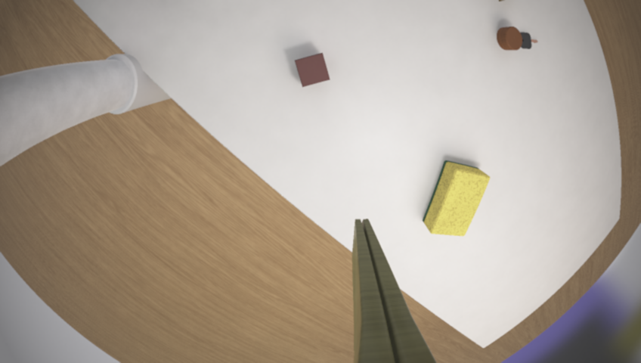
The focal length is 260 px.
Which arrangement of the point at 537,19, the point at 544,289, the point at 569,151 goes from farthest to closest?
1. the point at 544,289
2. the point at 569,151
3. the point at 537,19

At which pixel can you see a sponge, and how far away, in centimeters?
(455, 199), 34.1 centimeters

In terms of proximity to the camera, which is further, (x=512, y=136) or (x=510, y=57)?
(x=512, y=136)

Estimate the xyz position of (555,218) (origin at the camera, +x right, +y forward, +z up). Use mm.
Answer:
(553, 423, -88)

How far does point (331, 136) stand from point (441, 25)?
0.219 metres

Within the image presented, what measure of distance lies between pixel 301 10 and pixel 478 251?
1.703 ft

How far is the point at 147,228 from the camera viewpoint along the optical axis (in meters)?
1.309

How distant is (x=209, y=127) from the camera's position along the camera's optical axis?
1.068ft

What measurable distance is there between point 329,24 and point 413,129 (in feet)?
0.585

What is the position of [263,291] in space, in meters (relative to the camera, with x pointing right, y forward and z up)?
(-0.365, 1.520, -0.703)

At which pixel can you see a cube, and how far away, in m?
(312, 69), 0.271 m

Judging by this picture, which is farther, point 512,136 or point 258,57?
point 512,136

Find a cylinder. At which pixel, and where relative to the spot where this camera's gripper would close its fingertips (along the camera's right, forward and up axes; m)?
[509,38], offset (0.253, 0.160, 0.223)

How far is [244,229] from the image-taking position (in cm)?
131.6

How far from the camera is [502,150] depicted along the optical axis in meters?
0.352

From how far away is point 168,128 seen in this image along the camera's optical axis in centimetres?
107.6

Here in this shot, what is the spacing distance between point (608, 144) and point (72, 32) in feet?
7.486

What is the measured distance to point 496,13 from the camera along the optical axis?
0.857 feet

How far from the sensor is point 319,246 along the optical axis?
137.4 centimetres

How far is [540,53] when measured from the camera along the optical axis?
281 millimetres
